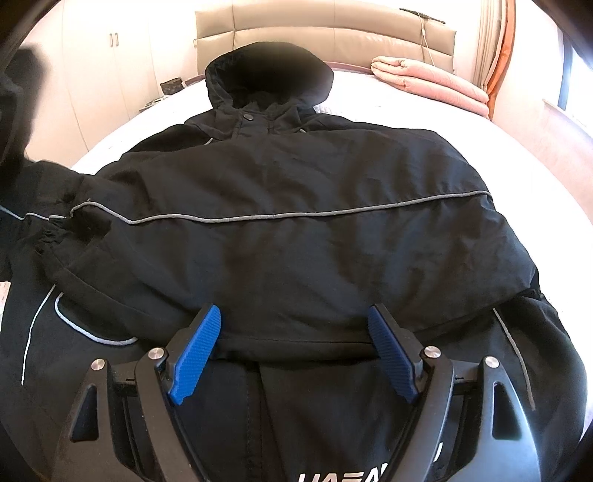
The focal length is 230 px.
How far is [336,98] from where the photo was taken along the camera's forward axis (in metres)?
0.558

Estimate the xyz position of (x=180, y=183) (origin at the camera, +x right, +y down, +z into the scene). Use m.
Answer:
(-0.096, -0.054, 0.169)

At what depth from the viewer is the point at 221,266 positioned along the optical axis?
5.16 inches

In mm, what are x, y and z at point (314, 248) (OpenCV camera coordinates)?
(12, 1, 138)

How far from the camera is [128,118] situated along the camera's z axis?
1.086 m

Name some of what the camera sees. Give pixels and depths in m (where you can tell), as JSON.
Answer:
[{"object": "beige headboard", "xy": [326, 33]}, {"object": "black hooded jacket", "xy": [296, 193], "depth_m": 0.163}, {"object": "white bed", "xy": [526, 156]}, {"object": "folded pink blanket", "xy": [430, 85], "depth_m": 0.744}]

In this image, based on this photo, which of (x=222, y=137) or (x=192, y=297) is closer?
(x=192, y=297)

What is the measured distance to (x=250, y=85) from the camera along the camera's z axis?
367mm

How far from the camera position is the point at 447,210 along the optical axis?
14.5cm

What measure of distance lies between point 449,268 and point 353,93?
74.8cm

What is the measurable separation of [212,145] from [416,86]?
1.085 m

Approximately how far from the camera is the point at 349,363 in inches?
4.06

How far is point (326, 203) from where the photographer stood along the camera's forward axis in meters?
0.157

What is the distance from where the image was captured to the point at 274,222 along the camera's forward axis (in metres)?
0.150

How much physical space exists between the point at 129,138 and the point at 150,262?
0.545 metres

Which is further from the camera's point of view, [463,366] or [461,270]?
[461,270]

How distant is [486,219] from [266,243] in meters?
0.167

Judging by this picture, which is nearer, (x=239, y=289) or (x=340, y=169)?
(x=239, y=289)
